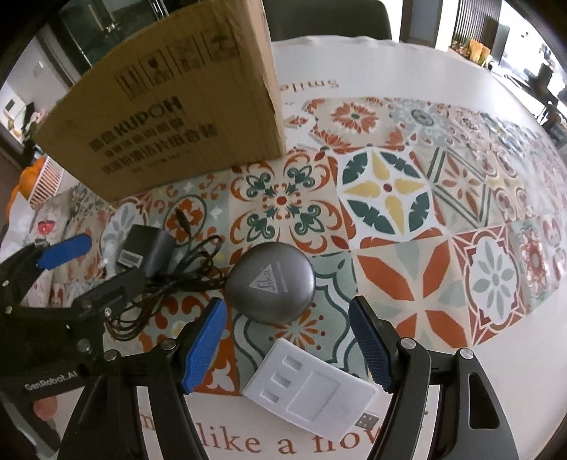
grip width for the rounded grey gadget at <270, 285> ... 0.052 m
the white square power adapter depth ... 0.115 m
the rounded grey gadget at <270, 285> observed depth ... 0.128 m
